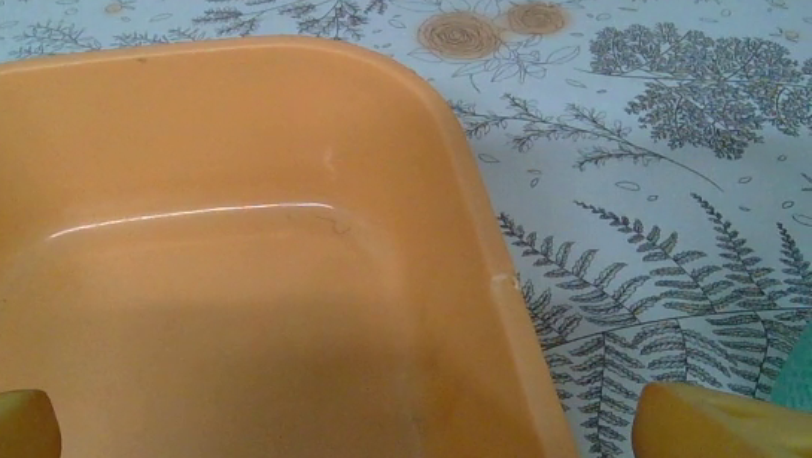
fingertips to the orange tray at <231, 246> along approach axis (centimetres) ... 9.8
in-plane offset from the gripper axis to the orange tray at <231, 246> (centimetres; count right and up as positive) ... (-3.6, -2.5)
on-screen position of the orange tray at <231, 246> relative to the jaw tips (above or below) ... above
